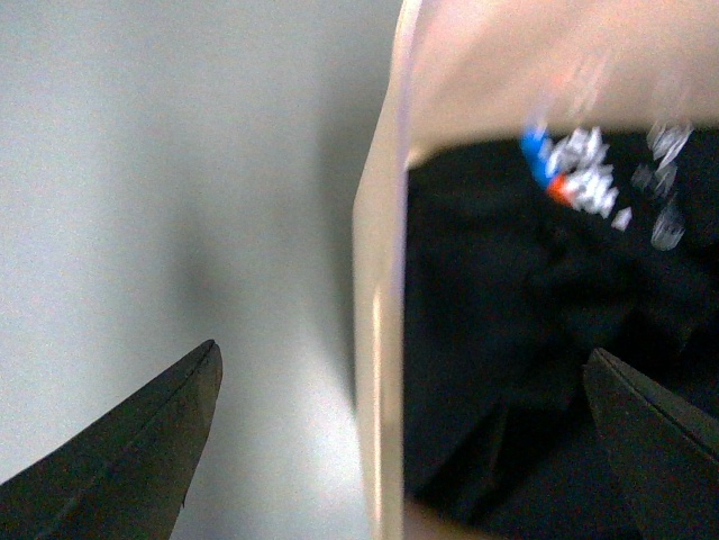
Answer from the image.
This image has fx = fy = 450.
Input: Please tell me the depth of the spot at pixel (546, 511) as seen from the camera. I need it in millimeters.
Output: 218mm
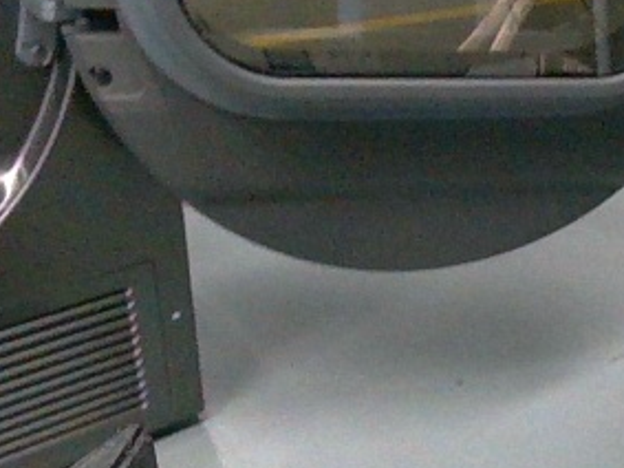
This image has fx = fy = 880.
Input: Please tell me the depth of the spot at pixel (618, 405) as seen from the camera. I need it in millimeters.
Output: 961mm
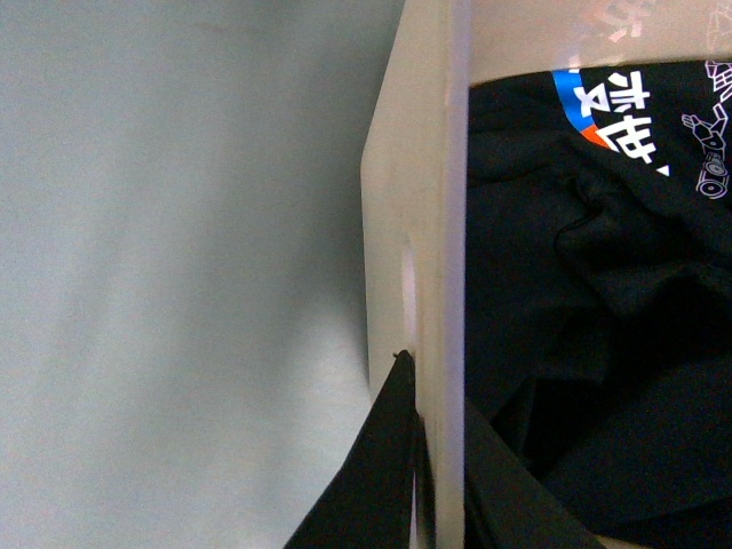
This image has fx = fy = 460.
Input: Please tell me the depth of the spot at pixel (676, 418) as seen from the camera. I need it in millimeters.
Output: 198mm
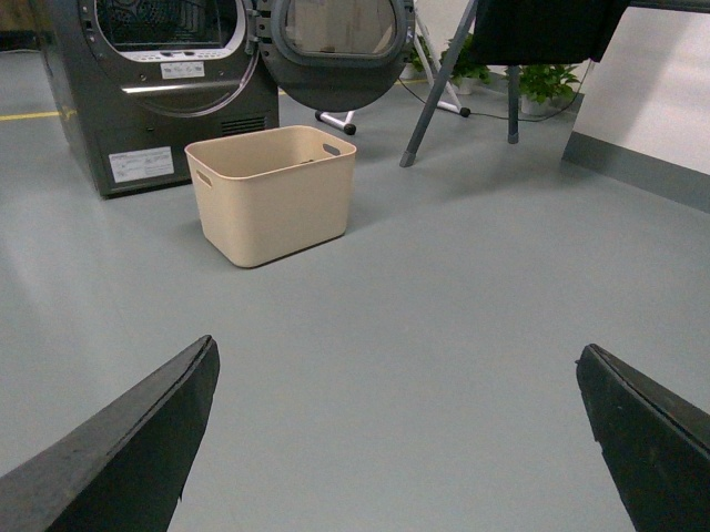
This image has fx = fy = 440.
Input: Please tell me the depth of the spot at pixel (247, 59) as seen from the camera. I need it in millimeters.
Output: 1343mm
